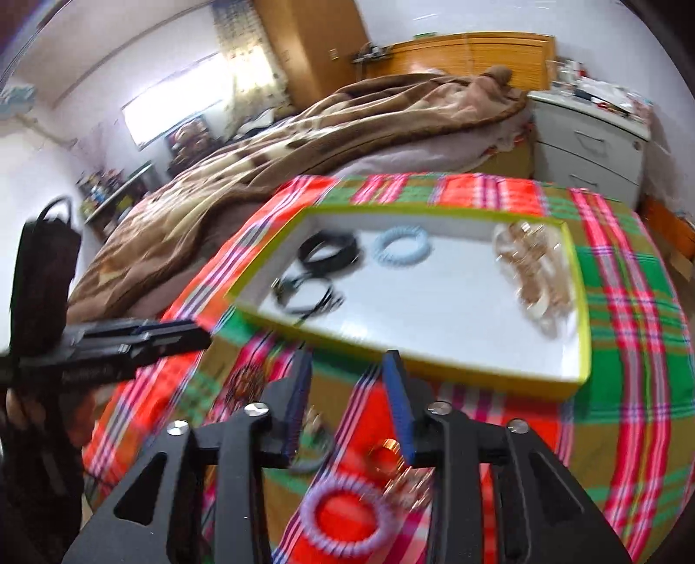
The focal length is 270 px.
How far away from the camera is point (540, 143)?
560 millimetres

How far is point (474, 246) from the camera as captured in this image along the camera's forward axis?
0.22m

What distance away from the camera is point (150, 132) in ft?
5.45

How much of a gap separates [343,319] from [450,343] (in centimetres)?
8.3

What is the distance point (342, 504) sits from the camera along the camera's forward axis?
117 mm

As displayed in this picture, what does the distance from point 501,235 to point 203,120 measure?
100.17 inches

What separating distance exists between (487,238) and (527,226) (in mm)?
54

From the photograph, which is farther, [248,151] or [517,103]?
[248,151]

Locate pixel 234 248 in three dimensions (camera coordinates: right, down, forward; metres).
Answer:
(-0.150, -0.058, 0.337)

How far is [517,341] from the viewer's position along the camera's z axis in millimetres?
151

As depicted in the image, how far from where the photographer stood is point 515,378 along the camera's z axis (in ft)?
0.37

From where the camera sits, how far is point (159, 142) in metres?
1.73

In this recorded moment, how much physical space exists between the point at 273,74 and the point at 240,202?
2260 millimetres

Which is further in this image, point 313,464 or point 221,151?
point 221,151

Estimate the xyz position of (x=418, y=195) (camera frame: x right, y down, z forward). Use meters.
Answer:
(0.089, -0.117, 0.300)

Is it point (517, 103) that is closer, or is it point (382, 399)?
point (382, 399)

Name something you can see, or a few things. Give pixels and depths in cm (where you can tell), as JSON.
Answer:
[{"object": "lilac coil tie", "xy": [348, 516]}, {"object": "gold ring", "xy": [387, 456]}, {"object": "light-blue coil tie", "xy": [402, 247]}, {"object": "yellow-green tray", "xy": [435, 369], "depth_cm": 14.2}, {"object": "black band", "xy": [328, 252]}]

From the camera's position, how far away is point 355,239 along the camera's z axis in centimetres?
24.6
